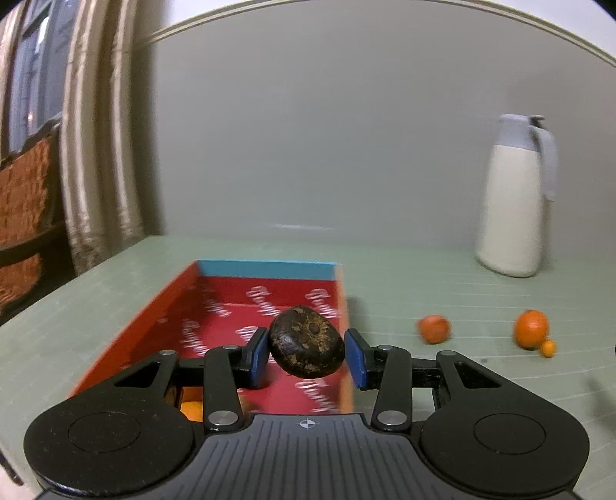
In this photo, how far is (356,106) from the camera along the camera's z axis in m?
0.48

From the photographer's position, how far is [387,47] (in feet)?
1.38

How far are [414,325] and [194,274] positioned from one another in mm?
258

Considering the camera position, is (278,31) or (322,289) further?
(278,31)

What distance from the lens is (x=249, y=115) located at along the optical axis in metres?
0.54

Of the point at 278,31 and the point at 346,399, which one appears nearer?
the point at 346,399

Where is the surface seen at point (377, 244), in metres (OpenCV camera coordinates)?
(0.140, -0.044, 0.567)

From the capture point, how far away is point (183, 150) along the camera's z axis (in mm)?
598

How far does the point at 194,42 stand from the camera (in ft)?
1.60

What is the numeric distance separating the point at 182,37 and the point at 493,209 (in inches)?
30.66

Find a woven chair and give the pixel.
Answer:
(27, 215)

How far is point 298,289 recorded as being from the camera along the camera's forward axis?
0.33 metres

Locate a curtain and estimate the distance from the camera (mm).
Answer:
(100, 154), 535 mm

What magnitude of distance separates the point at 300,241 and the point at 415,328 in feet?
1.19

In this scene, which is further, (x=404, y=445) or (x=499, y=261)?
(x=499, y=261)

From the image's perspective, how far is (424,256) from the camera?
493 mm

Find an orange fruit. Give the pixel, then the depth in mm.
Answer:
[191, 410], 153 mm

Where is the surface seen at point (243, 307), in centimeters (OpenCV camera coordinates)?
(-7.6, 5.0, 33.4)

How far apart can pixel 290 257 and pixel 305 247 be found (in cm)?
5.8

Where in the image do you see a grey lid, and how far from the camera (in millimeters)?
(515, 133), 327 millimeters

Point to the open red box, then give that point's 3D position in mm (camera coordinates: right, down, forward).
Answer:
[266,269], at (-47, 4, 324)

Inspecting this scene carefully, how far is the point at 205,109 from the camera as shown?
550 mm
